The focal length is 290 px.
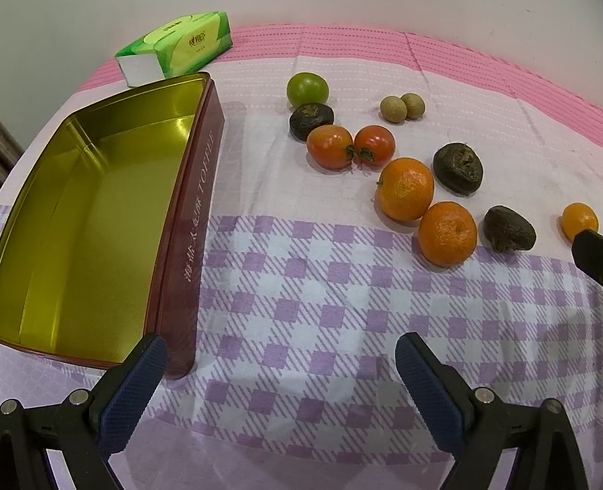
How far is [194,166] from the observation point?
166 millimetres

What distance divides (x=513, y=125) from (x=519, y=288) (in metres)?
0.206

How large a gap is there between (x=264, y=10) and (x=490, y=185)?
42.5cm

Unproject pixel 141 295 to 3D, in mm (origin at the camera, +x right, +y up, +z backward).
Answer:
(-103, -32, -164)

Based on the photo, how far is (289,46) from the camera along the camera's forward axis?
1.078 ft

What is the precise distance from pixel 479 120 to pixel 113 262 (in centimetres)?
35.8

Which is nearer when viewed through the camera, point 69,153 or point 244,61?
point 69,153

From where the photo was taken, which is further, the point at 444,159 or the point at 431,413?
the point at 444,159

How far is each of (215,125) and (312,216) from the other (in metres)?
0.112

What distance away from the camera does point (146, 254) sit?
178mm

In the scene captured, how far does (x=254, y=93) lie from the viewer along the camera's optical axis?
0.867 feet

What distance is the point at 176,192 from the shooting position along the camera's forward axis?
0.140m

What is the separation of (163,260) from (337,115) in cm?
19.6

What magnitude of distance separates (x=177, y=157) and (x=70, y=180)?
13.0 centimetres

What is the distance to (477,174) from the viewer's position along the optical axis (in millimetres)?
182

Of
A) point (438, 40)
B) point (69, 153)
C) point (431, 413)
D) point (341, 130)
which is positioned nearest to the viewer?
point (431, 413)

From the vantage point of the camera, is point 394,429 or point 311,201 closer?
point 394,429

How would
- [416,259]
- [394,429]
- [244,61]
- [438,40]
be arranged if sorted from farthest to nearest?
[438,40]
[244,61]
[416,259]
[394,429]

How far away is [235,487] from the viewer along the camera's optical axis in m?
0.108

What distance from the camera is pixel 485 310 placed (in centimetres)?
15.1

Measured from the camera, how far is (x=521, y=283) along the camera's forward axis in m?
0.158

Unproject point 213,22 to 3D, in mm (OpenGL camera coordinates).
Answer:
(-109, 295, -283)

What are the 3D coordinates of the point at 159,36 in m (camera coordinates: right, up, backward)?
(-0.167, 0.258, -0.252)
